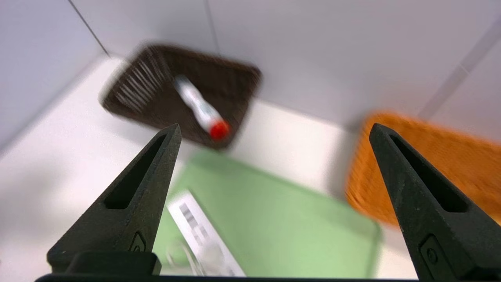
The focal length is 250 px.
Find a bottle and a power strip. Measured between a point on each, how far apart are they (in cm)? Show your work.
Bottle: at (213, 123), depth: about 51.1 cm
Power strip: at (200, 235), depth: about 42.1 cm
Difference in the image plane: about 19.2 cm
Depth difference = 51.1 - 42.1 = 9.0 cm
Total distance = sqrt(difference in the image plane^2 + depth difference^2) = sqrt(19.2^2 + 9.0^2) = 21.2 cm
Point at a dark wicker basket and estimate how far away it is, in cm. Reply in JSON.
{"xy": [143, 99], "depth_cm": 59.7}
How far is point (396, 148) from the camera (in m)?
0.099
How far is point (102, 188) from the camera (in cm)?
51.9
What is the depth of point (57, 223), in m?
0.488
